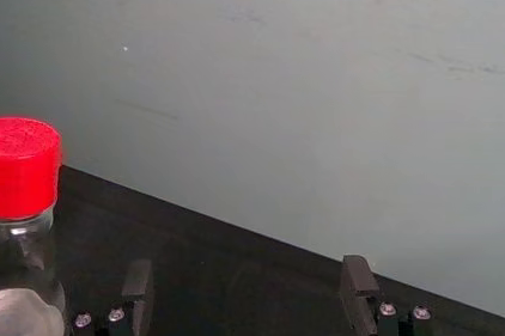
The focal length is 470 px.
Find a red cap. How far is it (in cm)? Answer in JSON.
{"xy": [12, 153], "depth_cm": 13.9}
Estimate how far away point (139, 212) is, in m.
0.418
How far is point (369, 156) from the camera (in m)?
0.684
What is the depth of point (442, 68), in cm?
62.2
